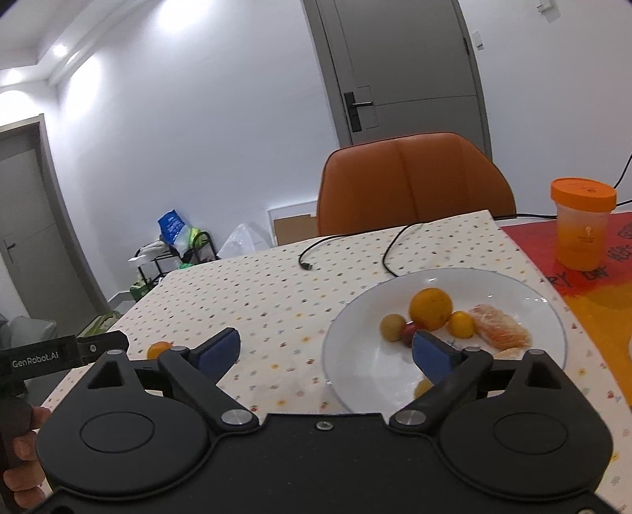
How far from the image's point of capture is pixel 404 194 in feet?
2.173

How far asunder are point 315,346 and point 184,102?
6.266 feet

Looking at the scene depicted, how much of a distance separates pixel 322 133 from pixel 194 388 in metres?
1.702

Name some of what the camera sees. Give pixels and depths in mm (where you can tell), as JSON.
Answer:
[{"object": "white plate", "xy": [356, 368], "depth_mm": 239}, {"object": "orange-lidded container", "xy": [582, 223]}, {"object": "small yellow fruit", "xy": [461, 324], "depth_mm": 242}, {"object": "yellow-green fruit", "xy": [392, 327], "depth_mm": 264}, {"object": "black cable", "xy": [384, 257]}]

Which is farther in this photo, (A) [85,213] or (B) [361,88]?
(A) [85,213]

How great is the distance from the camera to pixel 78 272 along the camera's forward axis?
6.958 feet

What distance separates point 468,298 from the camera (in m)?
0.274

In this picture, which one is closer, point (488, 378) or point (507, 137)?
point (488, 378)

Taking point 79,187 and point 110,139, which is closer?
point 110,139

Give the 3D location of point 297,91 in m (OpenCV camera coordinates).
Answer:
(-0.113, -0.948, 1.506)

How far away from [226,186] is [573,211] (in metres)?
1.844

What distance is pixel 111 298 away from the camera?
239.0cm

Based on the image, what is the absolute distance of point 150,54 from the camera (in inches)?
57.89

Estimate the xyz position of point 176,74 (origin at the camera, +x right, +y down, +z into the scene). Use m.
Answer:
(-0.929, -1.205, 1.527)

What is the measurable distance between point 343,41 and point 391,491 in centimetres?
180.1

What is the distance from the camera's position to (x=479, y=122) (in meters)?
1.389

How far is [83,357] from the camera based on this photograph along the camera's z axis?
0.478 feet

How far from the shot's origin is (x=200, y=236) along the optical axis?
1.911 m
